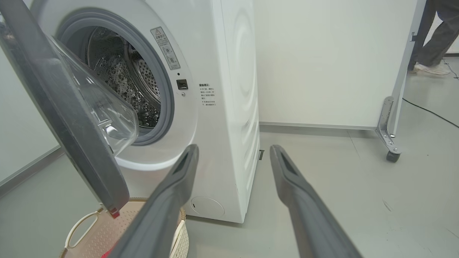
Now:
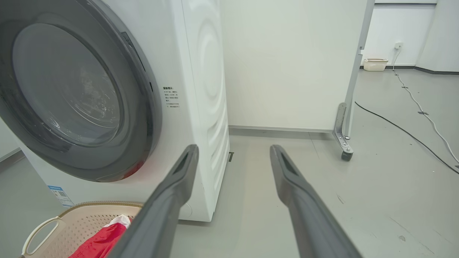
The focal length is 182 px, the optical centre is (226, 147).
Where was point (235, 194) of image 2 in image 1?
[267, 195]
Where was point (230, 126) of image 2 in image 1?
[260, 122]
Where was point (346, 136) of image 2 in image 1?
[391, 133]
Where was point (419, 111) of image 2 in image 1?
out of view
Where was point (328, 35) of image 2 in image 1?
[374, 20]
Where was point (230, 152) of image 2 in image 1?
[261, 150]
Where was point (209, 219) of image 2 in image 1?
[241, 220]
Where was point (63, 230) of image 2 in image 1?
[101, 224]
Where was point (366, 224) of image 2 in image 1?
[419, 236]
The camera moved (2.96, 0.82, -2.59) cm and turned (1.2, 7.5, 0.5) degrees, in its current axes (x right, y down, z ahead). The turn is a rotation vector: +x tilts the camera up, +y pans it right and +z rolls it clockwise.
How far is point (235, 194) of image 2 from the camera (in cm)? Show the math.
Match in image 1: (267, 195)
Lens distortion: small
Corrected for the turn = (267, 195) rotated by (-1.2, -7.5, -0.5) degrees = (243, 198)
Shift in x = 243 - 235 = 8 px, too small to triangulate
Estimated depth ≈ 75.0 cm
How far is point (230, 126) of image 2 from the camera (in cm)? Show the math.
Match in image 1: (260, 122)
Lens distortion: small
Corrected for the turn = (260, 122) rotated by (-1.2, -7.5, -0.5) degrees = (236, 126)
Shift in x = 236 - 230 = 6 px, too small to triangulate
Estimated depth ≈ 109.6 cm
